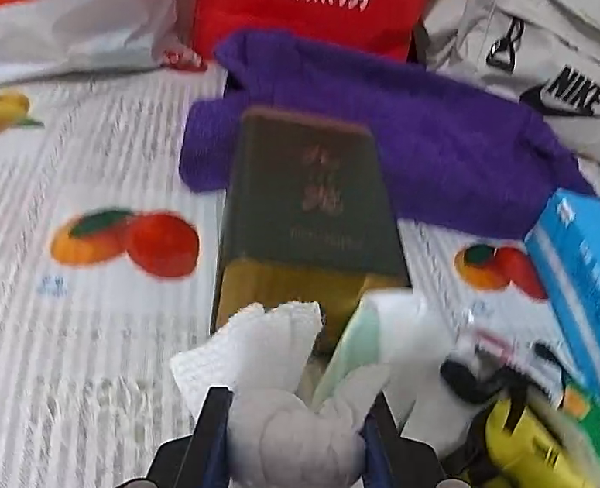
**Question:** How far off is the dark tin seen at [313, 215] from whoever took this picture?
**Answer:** About 20.1 cm.

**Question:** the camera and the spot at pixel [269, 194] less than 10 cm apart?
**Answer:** Nope.

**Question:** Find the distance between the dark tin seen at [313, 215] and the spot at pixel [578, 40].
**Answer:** About 46.0 cm.

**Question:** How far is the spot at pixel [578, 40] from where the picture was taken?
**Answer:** About 44.7 cm.

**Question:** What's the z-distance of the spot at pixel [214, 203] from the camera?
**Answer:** About 28.9 cm.

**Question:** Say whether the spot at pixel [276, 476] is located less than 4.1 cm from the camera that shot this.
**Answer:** Nope.

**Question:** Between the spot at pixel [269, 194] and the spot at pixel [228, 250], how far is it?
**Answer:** About 3.6 cm.

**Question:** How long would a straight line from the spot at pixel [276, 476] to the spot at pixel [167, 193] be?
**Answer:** About 22.1 cm.

